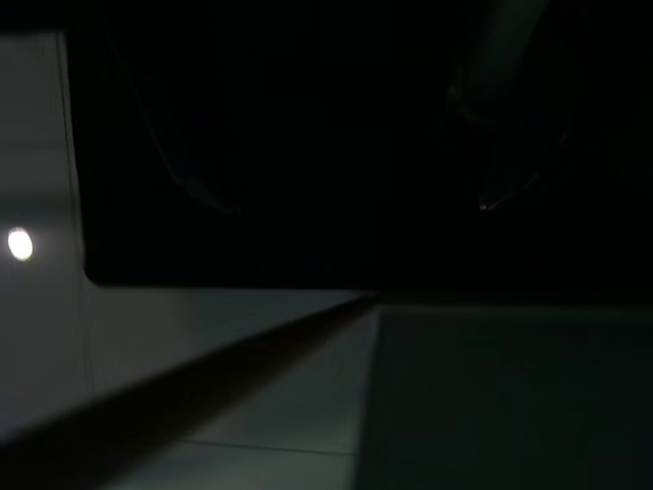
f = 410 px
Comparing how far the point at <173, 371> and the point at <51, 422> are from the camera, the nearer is the point at <51, 422>.
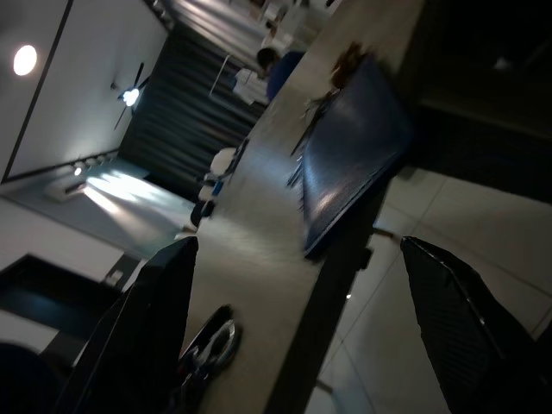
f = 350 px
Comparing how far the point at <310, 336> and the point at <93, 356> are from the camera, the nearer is the point at <93, 356>.
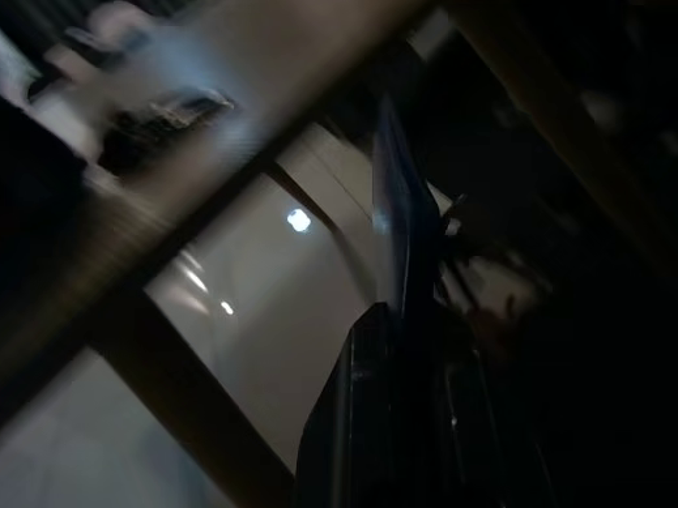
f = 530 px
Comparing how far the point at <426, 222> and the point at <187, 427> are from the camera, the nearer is the point at <426, 222>.
